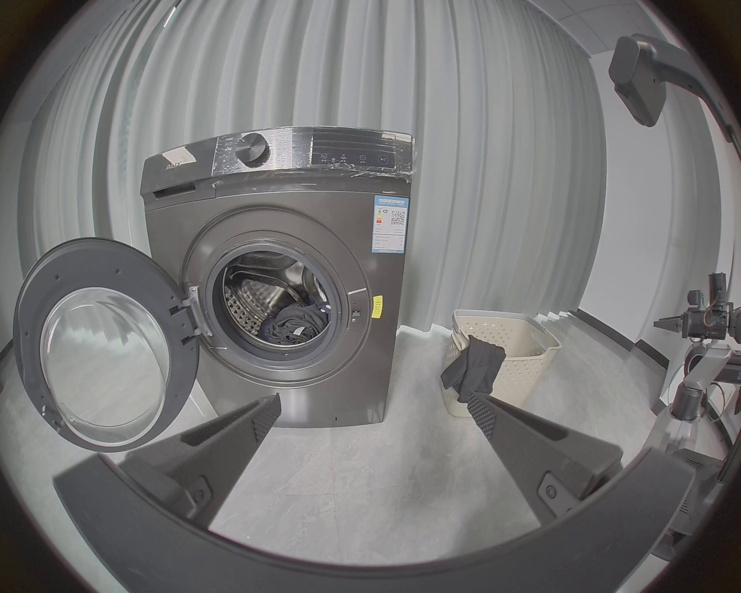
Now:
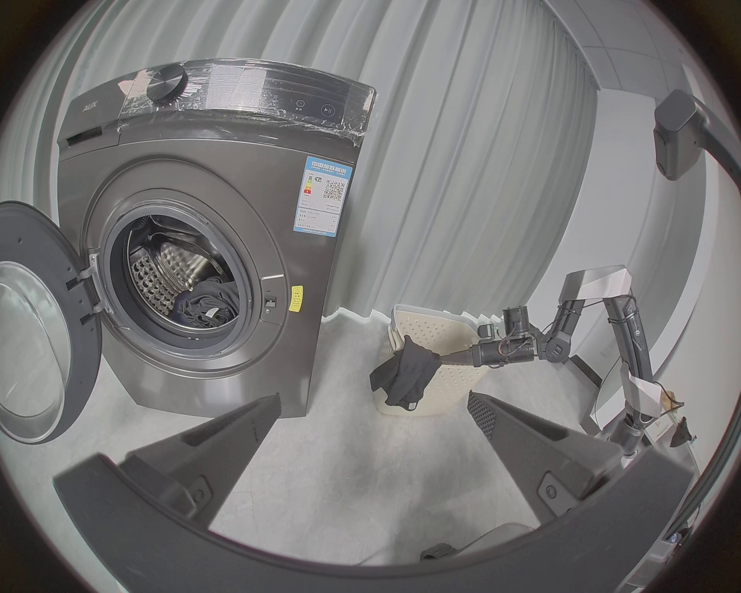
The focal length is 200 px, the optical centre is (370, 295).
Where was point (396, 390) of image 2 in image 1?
[468, 385]
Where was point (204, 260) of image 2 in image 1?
[281, 290]
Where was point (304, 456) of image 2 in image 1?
[383, 458]
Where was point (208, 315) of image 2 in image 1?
[296, 333]
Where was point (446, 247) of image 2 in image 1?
[492, 251]
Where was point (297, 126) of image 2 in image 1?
[364, 175]
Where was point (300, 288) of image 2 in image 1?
[380, 298]
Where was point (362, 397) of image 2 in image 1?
[433, 403]
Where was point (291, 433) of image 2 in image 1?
[370, 438]
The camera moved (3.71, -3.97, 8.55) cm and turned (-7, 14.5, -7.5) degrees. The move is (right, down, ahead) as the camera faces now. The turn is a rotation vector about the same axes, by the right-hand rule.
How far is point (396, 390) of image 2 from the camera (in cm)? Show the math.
Match in image 1: (468, 385)
Lens distortion: too large to triangulate
Estimated depth ≈ 52.8 cm
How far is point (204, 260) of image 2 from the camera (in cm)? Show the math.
Match in image 1: (281, 290)
Lens distortion: too large to triangulate
Estimated depth ≈ 50.7 cm
